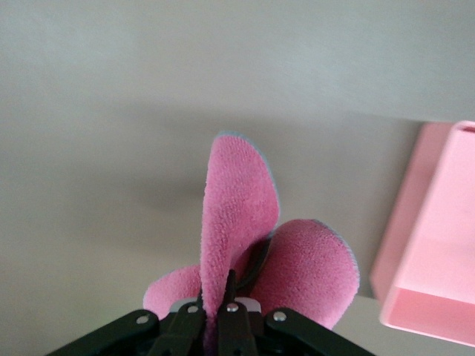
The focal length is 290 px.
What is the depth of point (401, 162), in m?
0.47
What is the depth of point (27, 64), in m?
0.52
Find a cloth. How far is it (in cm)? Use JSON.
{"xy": [241, 222], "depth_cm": 15.7}
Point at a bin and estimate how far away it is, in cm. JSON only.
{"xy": [437, 245], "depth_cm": 49.2}
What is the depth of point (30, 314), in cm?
70.6
